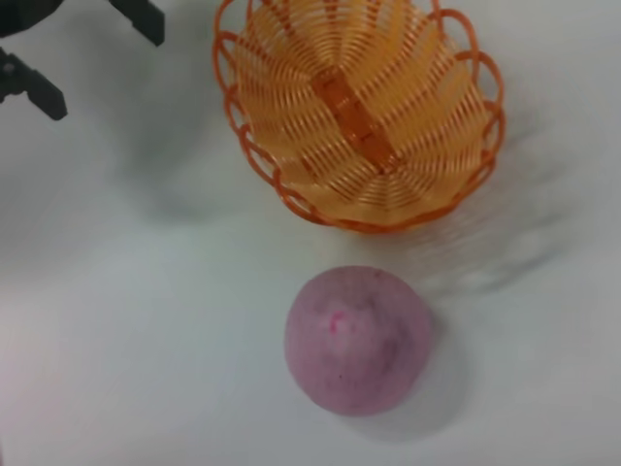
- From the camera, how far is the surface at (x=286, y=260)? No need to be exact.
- 31 centimeters
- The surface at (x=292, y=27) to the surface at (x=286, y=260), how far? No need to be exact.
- 14 centimeters
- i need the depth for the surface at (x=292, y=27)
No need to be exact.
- 34 centimeters
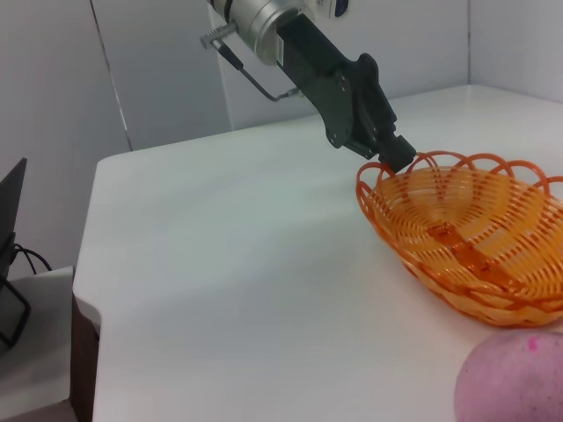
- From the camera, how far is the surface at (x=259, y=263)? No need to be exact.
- 41 centimeters
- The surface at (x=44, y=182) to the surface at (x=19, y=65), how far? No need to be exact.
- 24 centimeters
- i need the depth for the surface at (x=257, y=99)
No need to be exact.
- 80 centimeters
